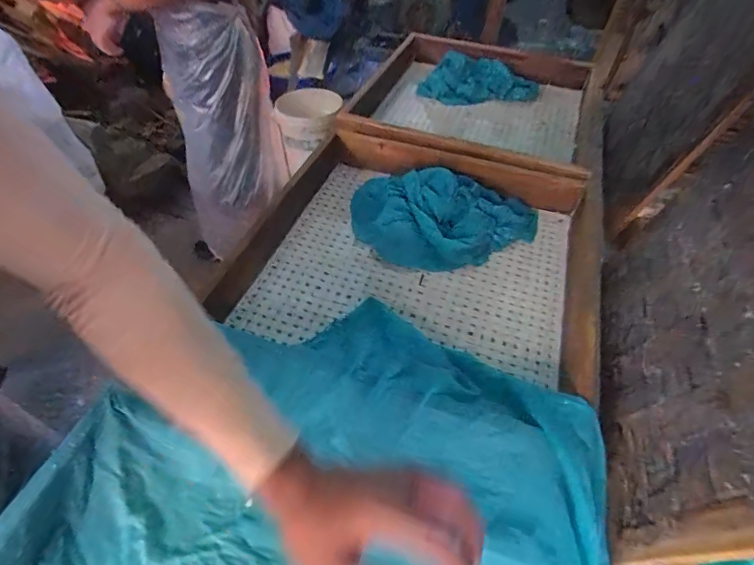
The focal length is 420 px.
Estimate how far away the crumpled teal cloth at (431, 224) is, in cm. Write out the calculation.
Endpoints: (350, 218), (537, 218)
Real size: about 32.9 cm
Size in pixels = 537 - 350 = 187 px
Depth = focal length * real size / size in pixels = 420 * 32.9 / 187 = 73.9 cm
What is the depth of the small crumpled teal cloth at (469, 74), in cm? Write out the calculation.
Endpoints: (426, 75), (537, 97)
Real size: about 29.4 cm
Size in pixels = sqrt((537 - 426)^2 + (97 - 75)^2) = 113 px
Depth = focal length * real size / size in pixels = 420 * 29.4 / 113 = 109.3 cm
